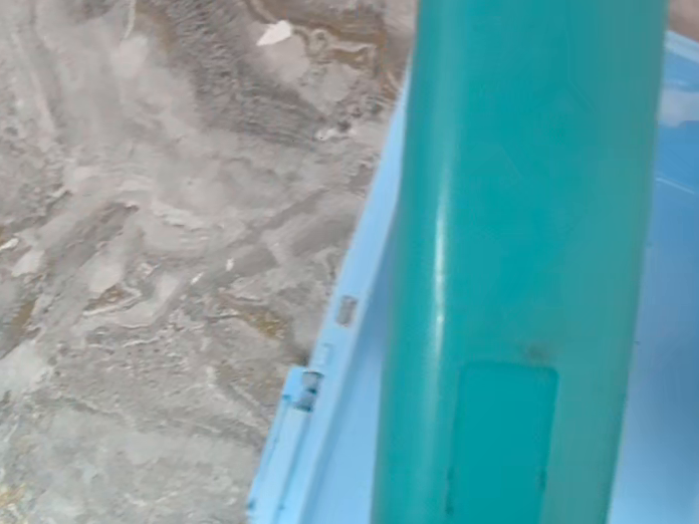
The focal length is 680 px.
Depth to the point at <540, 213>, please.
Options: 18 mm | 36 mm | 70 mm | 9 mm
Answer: 70 mm
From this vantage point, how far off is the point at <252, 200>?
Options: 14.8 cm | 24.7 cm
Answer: 24.7 cm
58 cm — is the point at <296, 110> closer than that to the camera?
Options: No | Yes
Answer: Yes
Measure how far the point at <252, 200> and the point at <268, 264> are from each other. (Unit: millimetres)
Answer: 22 mm.
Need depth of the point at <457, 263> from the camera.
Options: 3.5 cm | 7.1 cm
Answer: 7.1 cm
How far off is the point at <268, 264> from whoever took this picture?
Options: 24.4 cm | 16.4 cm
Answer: 24.4 cm
